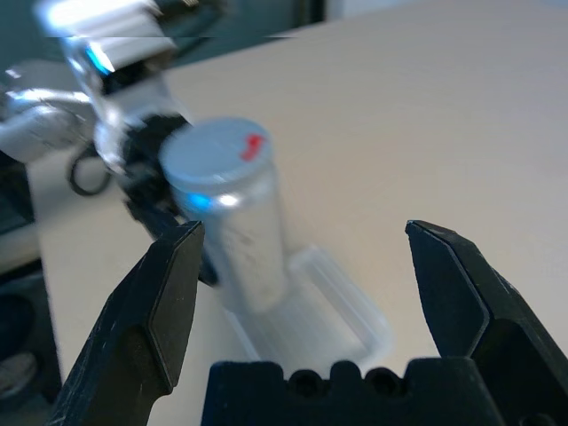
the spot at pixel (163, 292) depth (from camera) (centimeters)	8.4
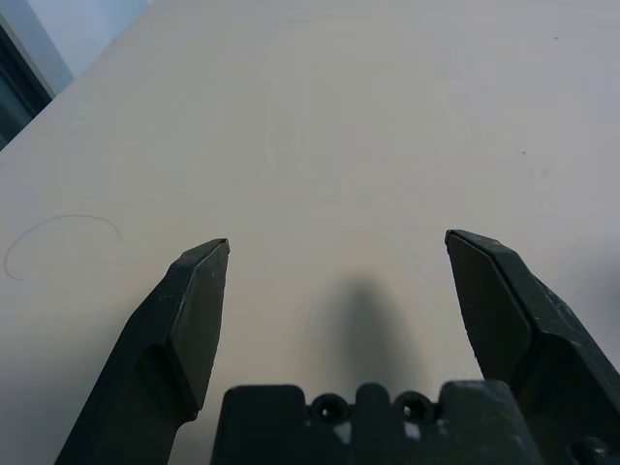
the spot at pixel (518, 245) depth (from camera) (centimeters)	16.1
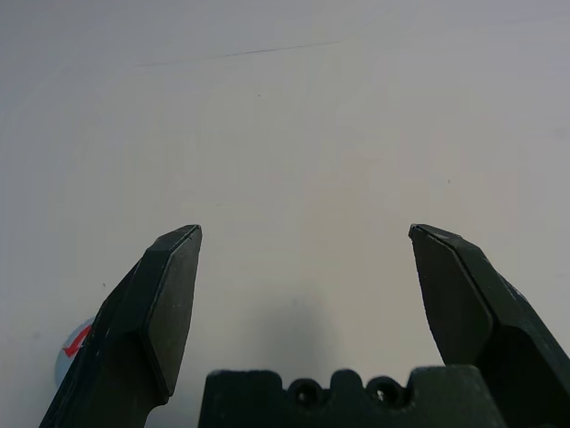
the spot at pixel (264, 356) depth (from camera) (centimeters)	18.0
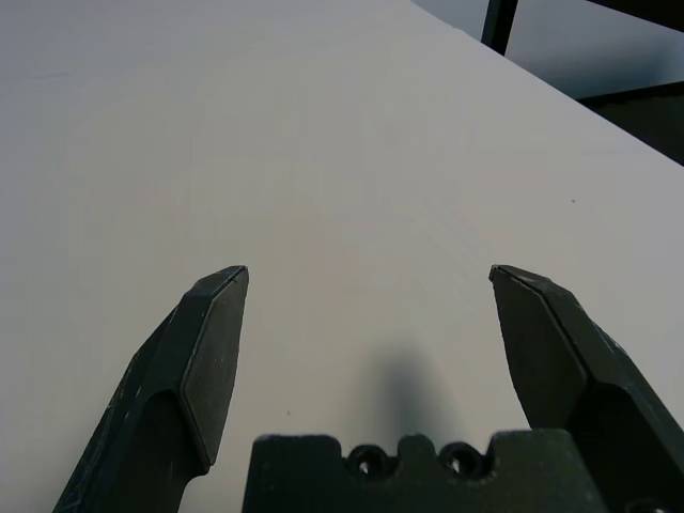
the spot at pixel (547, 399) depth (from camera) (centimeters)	9.1
